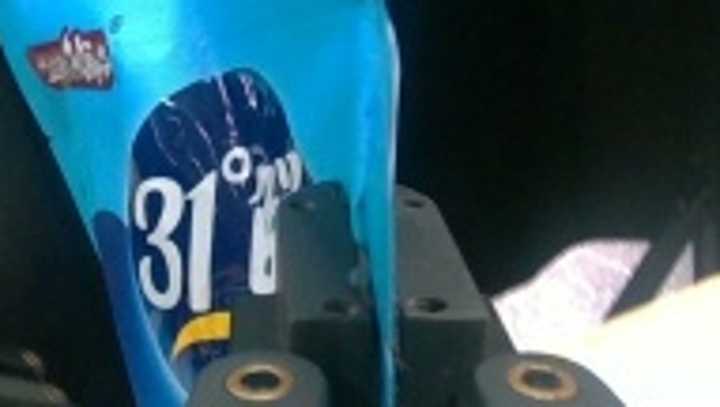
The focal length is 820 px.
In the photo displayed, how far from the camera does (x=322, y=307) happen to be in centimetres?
8.1

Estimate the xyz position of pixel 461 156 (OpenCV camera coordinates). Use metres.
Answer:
(0.160, -0.076, 1.352)

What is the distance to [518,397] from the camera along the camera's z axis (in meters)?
0.071

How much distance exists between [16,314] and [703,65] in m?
1.117

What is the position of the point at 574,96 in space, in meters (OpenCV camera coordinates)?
(0.360, -0.183, 1.434)

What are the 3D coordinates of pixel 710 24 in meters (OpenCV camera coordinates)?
(0.537, -0.277, 1.322)

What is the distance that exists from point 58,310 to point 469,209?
680mm

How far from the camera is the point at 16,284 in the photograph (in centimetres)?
108.5

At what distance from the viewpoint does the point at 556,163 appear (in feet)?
4.797

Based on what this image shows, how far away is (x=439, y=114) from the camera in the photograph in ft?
4.279

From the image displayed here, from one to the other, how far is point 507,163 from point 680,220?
1.022 ft

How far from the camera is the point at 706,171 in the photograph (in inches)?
56.24

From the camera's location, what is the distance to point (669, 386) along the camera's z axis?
449mm

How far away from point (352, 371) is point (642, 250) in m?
1.533

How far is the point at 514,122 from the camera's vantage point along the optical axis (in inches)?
54.59

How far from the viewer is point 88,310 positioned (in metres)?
1.145
